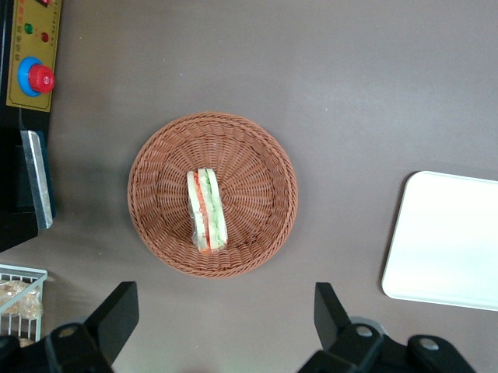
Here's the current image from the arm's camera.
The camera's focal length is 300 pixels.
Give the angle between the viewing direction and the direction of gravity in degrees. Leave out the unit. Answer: 10
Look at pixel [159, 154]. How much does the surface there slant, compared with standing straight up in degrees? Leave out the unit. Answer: 35
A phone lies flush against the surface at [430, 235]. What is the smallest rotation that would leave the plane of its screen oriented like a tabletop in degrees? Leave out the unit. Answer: 1
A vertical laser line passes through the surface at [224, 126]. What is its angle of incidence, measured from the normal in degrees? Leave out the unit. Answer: 50
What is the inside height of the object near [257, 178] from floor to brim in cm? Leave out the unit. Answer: 4.2
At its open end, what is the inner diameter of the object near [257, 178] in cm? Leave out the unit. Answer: 27.3
